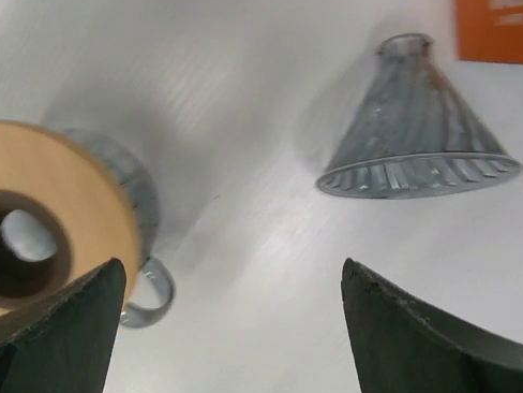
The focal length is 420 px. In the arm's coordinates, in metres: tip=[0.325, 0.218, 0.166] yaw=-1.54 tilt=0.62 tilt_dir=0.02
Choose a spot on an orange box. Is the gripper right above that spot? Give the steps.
Orange box: at (521, 5)
Spot straight below the gripper: (234, 187)
Gap right in the image ≈ 0.133 m
Gap up in the image ≈ 0.104 m
Image right, in the arm's axes = (cos(yaw), sin(yaw)) = (cos(-1.54), sin(-1.54)) = (0.031, -1.000)
Image up, in the arm's axes = (-sin(yaw), cos(yaw)) = (1.000, 0.031)
Move = gap right × image right + gap up × image up = 0.133 × (0.031, -1.000) + 0.104 × (1.000, 0.031) = (0.108, -0.130) m
Target = tip + move = (0.325, 0.218) + (0.108, -0.130) = (0.433, 0.088) m
Distance to move = √(0.108² + (-0.130)²) = 0.169 m
Lined up (within 0.02 m)? 0.169 ≥ 0.02, so no
